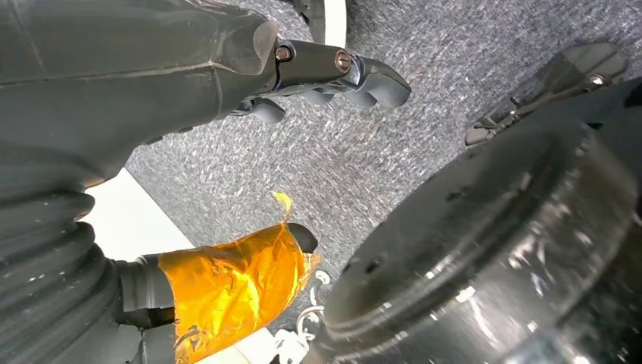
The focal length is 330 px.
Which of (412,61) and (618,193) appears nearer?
(618,193)

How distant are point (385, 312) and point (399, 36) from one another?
60.7 centimetres

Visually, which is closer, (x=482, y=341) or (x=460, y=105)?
(x=482, y=341)

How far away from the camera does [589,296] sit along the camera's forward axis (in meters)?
0.069

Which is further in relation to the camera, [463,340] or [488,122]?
[488,122]

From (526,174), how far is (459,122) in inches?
22.81

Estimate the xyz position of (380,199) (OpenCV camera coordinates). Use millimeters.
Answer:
(140, 36, 791)

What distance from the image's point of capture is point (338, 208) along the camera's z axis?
87.7 centimetres

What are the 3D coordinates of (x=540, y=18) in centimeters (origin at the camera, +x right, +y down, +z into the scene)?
(32.6, -24.8, 48.2)

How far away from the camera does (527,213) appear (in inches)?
2.88

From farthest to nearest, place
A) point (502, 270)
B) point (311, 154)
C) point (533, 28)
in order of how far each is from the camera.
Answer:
1. point (311, 154)
2. point (533, 28)
3. point (502, 270)

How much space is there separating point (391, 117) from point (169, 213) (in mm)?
1152

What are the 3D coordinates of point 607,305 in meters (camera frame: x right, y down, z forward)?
(0.062, 0.026, 0.070)

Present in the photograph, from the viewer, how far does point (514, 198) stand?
78 mm

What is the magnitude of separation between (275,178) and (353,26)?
478 millimetres

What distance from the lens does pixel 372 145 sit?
732 millimetres

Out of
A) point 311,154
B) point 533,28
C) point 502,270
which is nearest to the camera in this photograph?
point 502,270

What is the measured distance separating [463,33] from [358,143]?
304 millimetres

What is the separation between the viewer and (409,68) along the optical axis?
0.612 meters

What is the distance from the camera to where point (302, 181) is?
904mm

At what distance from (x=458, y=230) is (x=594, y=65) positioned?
0.551m

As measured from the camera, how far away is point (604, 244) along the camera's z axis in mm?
70

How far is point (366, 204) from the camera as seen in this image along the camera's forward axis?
821 millimetres
